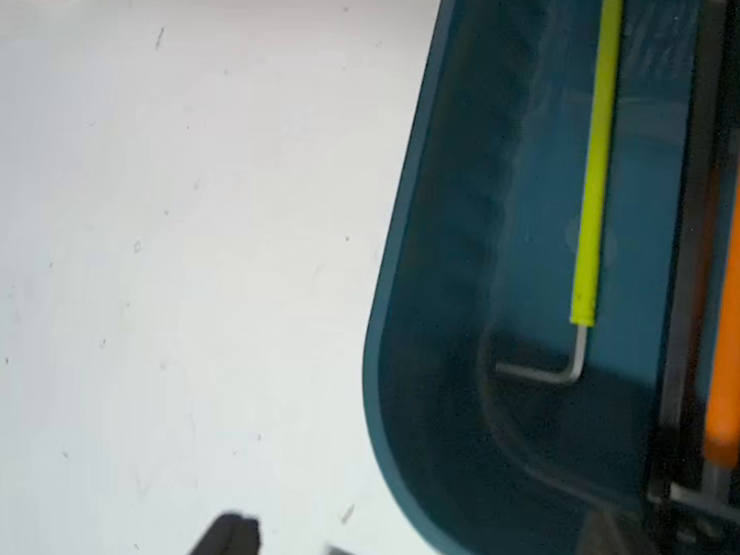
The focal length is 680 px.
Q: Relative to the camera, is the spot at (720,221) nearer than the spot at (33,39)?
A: yep
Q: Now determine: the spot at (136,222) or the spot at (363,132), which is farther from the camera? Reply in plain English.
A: the spot at (136,222)
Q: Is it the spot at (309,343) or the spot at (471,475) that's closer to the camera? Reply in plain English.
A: The spot at (471,475), I think.
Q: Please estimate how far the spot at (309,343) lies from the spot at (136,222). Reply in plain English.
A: Estimated: 4.8 in.
